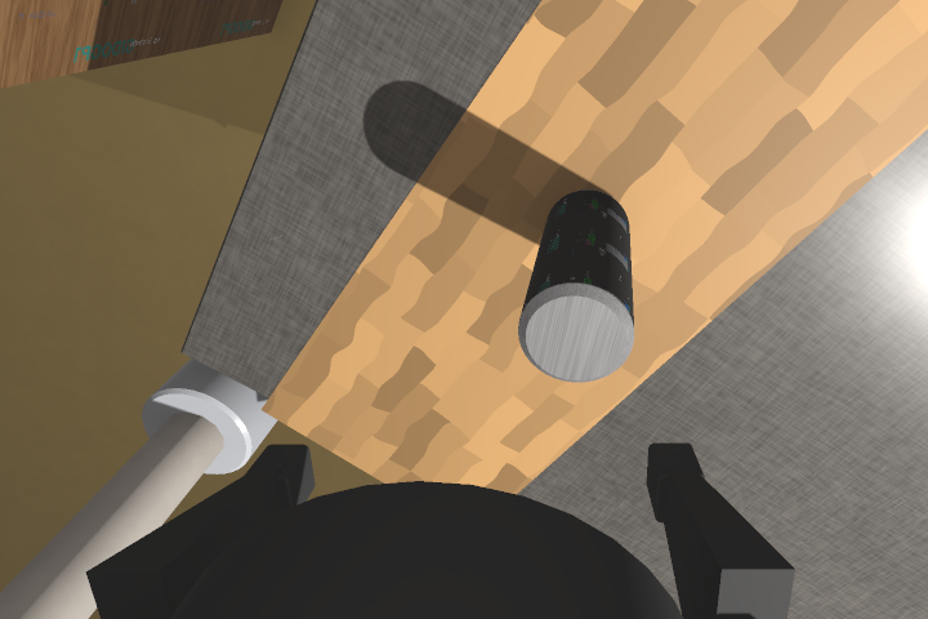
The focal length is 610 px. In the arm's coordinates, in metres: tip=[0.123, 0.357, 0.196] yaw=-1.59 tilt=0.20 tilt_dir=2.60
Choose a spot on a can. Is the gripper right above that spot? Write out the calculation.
Can: at (580, 290)
Going straight down, the gripper lands at: (559, 174)
Gap right in the picture ≈ 0.020 m
Gap up in the picture ≈ -0.010 m
Picture right, in the arm's axes = (cos(yaw), sin(yaw)) = (cos(-1.59), sin(-1.59)) = (-0.019, -1.000)
Picture up, in the arm's axes = (-sin(yaw), cos(yaw)) = (1.000, -0.019)
Move = gap right × picture right + gap up × picture up = 0.020 × (-0.019, -1.000) + (-0.010) × (1.000, -0.019) = (-0.010, -0.020) m
Goal = tip + move = (0.123, 0.357) + (-0.010, -0.020) = (0.113, 0.337) m
Length of the move = √((-0.010)² + (-0.020)²) = 0.022 m
Lined up (within 0.02 m)? 0.022 ≥ 0.02, so no
